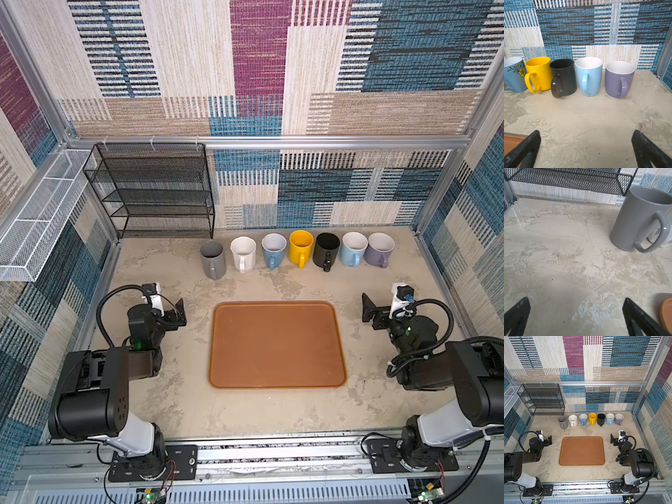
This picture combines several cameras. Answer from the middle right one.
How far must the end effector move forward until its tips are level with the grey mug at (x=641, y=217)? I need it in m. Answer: About 0.114 m, forward only.
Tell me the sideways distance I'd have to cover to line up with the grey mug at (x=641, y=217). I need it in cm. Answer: Something like 12.0 cm right.
